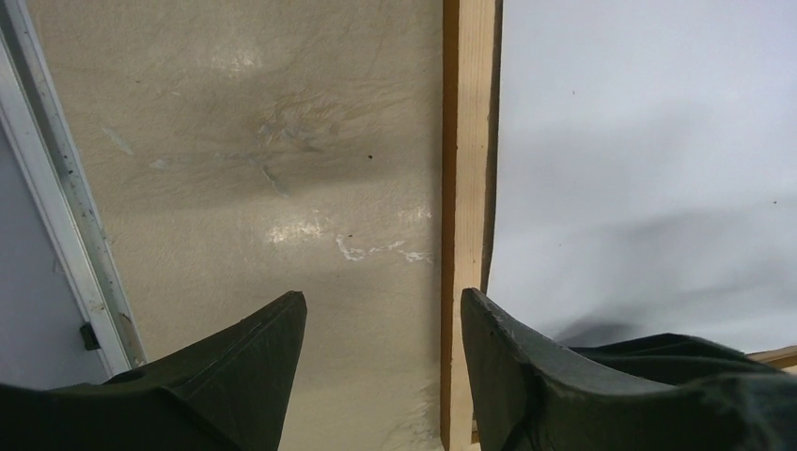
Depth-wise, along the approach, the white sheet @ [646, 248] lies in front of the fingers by 79 mm.
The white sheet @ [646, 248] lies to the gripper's right.
